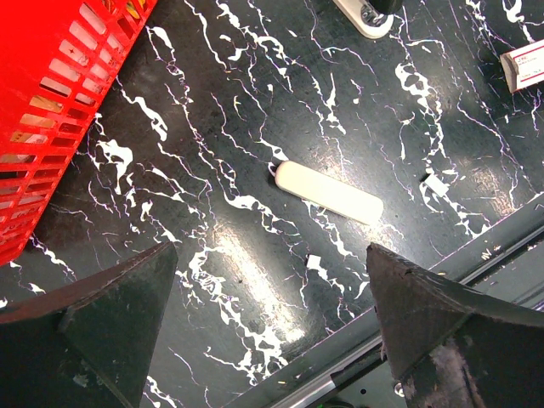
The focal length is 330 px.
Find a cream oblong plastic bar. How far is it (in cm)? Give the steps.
Location: (299, 180)
Edge pixels: (277, 171), (381, 215)
Size in pixels = sqrt((381 - 277)^2 + (215 - 171)^2) = 113 px
Real size: about 10.3 cm
Distance = focal length * real size / size in pixels = 330 * 10.3 / 113 = 30.1 cm
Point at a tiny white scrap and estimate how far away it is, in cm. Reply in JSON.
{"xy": [431, 182], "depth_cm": 35.0}
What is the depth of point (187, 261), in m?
0.354
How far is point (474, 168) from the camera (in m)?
0.354
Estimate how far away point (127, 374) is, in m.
0.102
